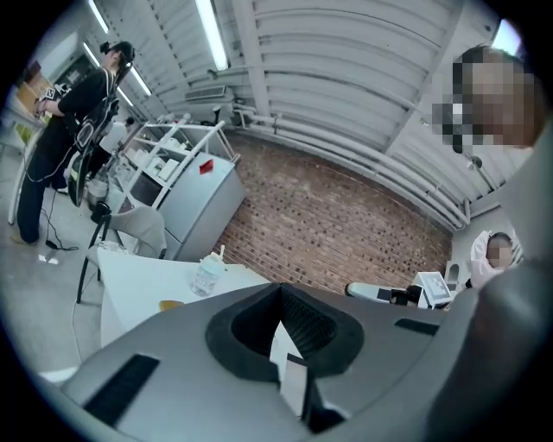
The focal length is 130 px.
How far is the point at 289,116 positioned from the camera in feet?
5.996

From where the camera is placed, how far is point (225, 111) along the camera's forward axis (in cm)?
180.5

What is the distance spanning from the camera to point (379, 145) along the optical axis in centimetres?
149.5

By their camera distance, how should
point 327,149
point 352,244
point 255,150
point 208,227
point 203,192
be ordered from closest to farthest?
point 203,192 → point 208,227 → point 352,244 → point 327,149 → point 255,150

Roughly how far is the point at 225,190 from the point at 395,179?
7.698 ft

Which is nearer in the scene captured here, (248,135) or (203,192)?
(203,192)

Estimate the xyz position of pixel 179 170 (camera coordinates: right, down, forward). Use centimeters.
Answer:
(-106.0, -52.7, 115.5)

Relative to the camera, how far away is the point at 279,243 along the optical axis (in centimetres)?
153.2

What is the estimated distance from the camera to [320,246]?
1.488m

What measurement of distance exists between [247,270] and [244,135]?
7.579 feet

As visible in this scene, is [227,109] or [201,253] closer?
[201,253]

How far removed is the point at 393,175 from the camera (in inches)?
54.86

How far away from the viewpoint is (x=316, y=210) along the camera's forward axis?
162.8 cm

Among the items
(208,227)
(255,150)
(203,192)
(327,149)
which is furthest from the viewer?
(255,150)

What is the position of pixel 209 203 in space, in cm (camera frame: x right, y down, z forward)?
(-62.8, -14.9, 110.9)

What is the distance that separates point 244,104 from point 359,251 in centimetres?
303.2

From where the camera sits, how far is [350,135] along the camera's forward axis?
164.7cm

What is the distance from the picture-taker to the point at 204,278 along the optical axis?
42.8 centimetres

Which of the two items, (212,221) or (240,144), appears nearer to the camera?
(212,221)

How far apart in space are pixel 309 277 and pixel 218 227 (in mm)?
1193

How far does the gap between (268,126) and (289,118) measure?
1.333 ft

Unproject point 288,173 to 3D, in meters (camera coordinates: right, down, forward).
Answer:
(0.145, -0.676, 1.829)

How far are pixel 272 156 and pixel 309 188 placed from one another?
0.806 metres
